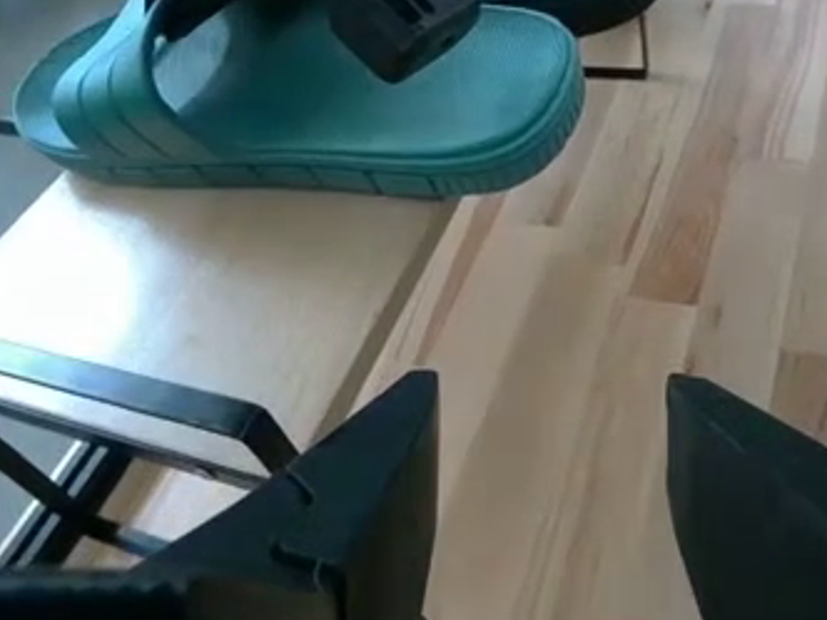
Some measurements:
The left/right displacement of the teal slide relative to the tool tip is 11 centimeters to the left.
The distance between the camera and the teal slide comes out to 32 centimeters.
